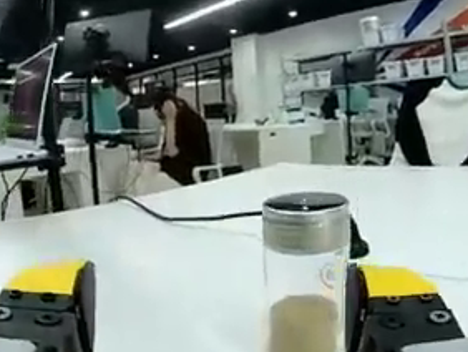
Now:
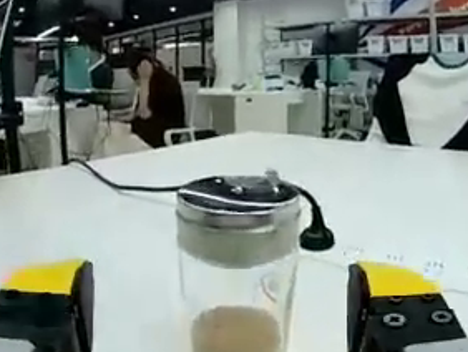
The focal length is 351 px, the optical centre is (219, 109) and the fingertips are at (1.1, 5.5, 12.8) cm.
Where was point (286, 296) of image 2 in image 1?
[339, 281]
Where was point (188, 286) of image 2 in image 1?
[270, 277]
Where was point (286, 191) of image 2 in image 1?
[337, 198]
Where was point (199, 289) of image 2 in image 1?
[278, 280]
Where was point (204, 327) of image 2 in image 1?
[280, 312]
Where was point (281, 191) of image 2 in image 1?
[333, 198]
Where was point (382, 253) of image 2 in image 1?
[398, 261]
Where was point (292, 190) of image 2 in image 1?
[341, 198]
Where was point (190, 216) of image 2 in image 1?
[271, 217]
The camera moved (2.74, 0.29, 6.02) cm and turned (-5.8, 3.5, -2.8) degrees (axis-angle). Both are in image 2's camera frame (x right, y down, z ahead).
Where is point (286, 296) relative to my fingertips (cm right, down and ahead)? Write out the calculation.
In image 1: (339, 281)
Lens distortion: too large to triangulate
Depth by eye ≈ 13.7 cm
Right of the camera ≈ 2.9 cm
Down from the camera ≈ 8.3 cm
Offset = (right, down, depth) - fingertips = (2.9, 8.3, 13.7) - (1.1, 5.5, 12.8) = (1.8, 2.8, 0.9) cm
Is that point where the fingertips would close? no
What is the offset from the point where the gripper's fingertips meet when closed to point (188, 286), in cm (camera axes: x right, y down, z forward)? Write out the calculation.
In image 1: (270, 277)
Lens distortion: too large to triangulate
Depth by eye ≈ 14.2 cm
Right of the camera ≈ -1.4 cm
Down from the camera ≈ 7.9 cm
Offset = (right, down, depth) - fingertips = (-1.4, 7.9, 14.2) - (1.1, 5.5, 12.8) = (-2.5, 2.4, 1.4) cm
Is that point where the fingertips would close? no
